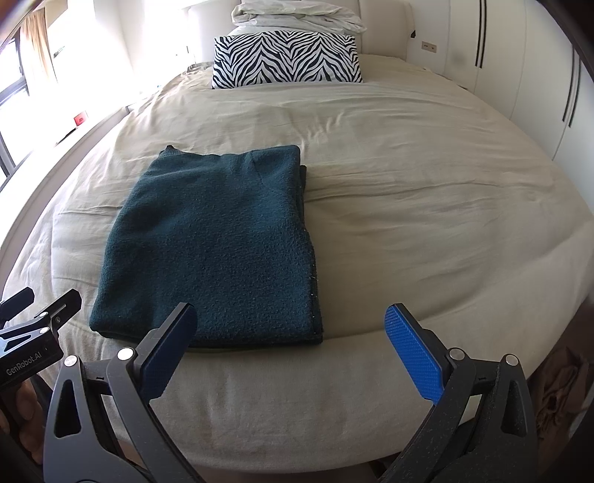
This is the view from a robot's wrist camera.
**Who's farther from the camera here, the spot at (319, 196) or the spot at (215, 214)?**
the spot at (319, 196)

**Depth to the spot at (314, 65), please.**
70.6 centimeters

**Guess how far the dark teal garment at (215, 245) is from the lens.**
18.4 centimeters

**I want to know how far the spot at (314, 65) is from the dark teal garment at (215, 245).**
87.8 centimeters

